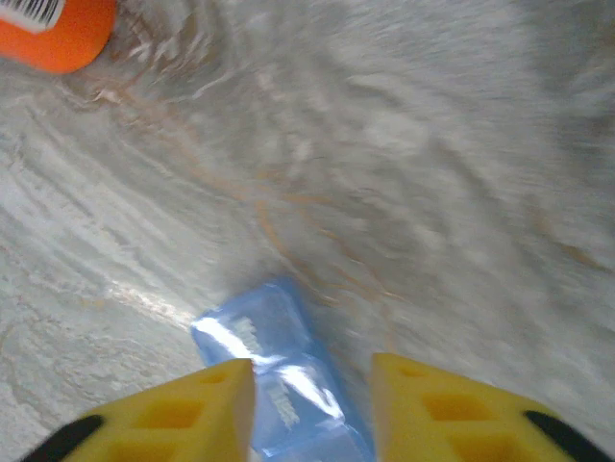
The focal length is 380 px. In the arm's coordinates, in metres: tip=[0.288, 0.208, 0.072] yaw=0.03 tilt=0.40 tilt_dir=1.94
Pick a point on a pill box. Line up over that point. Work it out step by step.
Pill box: at (274, 361)
Spot straight below the gripper: (333, 308)
Offset right in the picture ≈ -0.021 m
Offset up in the picture ≈ -0.015 m
Picture right, in the arm's axes = (cos(yaw), sin(yaw)) = (cos(0.03), sin(0.03)) = (1.000, 0.030)
Picture up, in the arm's axes = (-sin(yaw), cos(yaw)) = (-0.030, 1.000)
Move = offset right × picture right + offset up × picture up = -0.021 × (1.000, 0.030) + (-0.015) × (-0.030, 1.000) = (-0.021, -0.016) m
New position = tip + move = (0.288, 0.208) + (-0.021, -0.016) = (0.267, 0.192) m
Distance to move = √((-0.021)² + (-0.016)²) = 0.026 m
Lined up before the move (within 0.02 m)? 0.026 ≥ 0.02, so no
